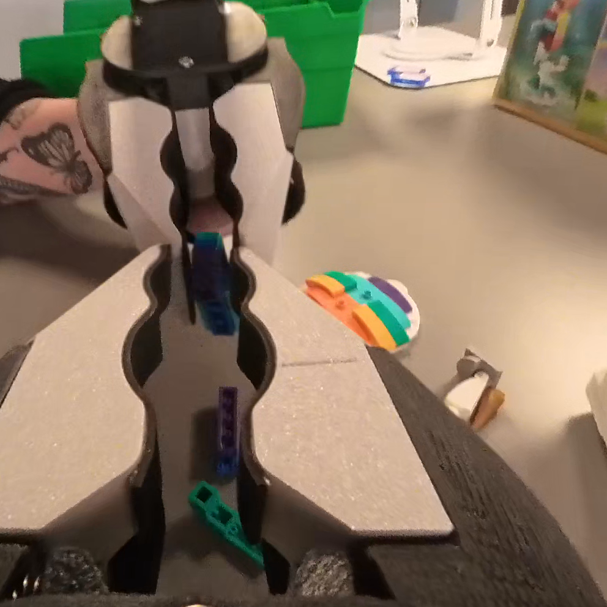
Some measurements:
> What distance is the thin teal brick at pixel (x=221, y=519) from the camera at (cm)?
17.5 centimeters.
> Which one is deeper in the image, the spot at pixel (x=372, y=2) or the thin purple brick at pixel (x=227, y=430)?
The spot at pixel (x=372, y=2).
> Depth to the spot at pixel (x=436, y=273), please. [cm]
29.8 centimeters.
> I need to know: is the spot at pixel (x=41, y=115) over 70 centimeters from the camera? Write 1 for yes and 0 for no.
0
